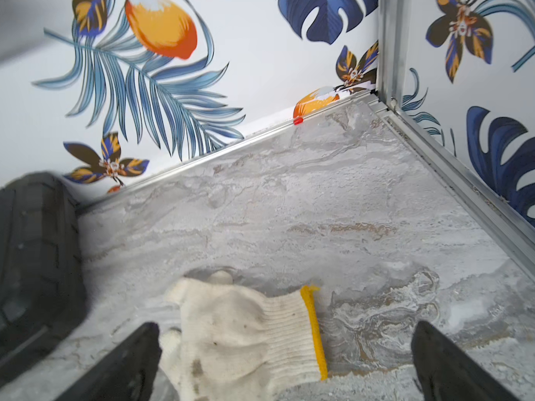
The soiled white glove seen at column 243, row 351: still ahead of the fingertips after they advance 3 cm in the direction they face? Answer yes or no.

Yes

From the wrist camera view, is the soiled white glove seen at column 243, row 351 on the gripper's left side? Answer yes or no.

Yes

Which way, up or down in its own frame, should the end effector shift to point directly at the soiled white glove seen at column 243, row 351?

Down

